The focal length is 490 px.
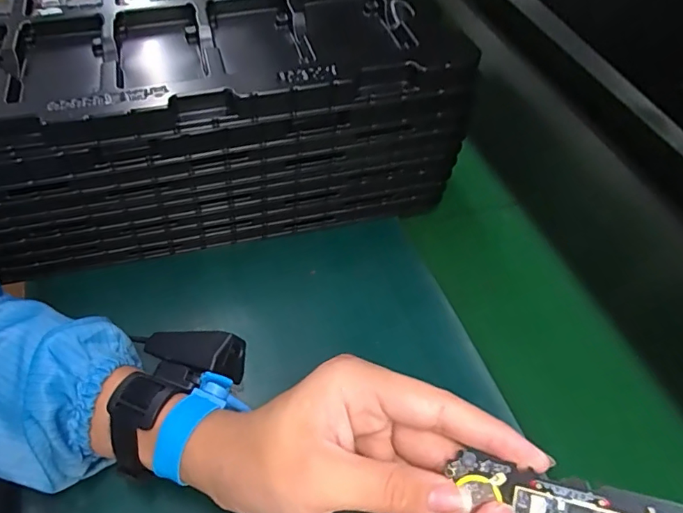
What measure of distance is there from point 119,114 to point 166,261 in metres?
0.148

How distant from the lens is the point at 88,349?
0.962 feet

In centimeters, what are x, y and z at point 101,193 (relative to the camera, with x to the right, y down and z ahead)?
(-19.3, -5.1, 36.9)

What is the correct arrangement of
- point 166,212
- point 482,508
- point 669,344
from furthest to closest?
1. point 669,344
2. point 166,212
3. point 482,508

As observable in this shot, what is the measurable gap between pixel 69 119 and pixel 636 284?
0.606 meters

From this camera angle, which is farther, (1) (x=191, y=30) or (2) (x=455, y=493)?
(1) (x=191, y=30)

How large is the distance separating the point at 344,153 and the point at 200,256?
0.159 metres

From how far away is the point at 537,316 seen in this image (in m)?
0.522

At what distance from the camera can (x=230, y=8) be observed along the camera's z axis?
47.2 centimetres

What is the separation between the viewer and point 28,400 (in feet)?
0.838

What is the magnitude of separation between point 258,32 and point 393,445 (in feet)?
1.259

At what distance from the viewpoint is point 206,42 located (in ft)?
1.376

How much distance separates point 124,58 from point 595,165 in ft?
1.730

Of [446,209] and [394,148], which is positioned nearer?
[394,148]

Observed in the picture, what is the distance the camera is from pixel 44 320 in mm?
312

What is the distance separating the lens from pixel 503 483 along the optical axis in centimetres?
22.7

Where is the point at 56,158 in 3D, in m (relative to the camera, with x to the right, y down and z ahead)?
(-0.212, -0.073, 0.338)

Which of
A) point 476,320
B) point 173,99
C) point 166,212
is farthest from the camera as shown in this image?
point 476,320

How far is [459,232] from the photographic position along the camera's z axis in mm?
521

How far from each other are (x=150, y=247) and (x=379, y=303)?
21.3 cm

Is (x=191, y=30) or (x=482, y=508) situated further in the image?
(x=191, y=30)

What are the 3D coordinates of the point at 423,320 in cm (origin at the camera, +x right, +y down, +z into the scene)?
(6.4, 5.4, 42.7)

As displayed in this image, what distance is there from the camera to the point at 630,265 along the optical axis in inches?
24.67
